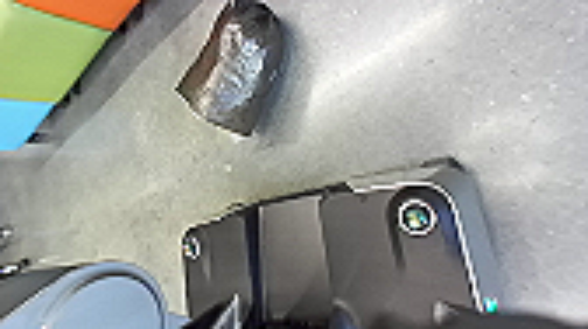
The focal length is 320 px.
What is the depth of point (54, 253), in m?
1.925
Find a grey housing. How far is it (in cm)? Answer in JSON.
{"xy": [99, 299], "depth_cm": 30.4}
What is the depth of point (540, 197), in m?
0.629
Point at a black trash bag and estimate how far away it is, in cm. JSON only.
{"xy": [243, 75], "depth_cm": 80.5}
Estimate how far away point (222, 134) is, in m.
1.096
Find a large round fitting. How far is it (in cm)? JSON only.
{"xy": [414, 218], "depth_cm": 47.8}
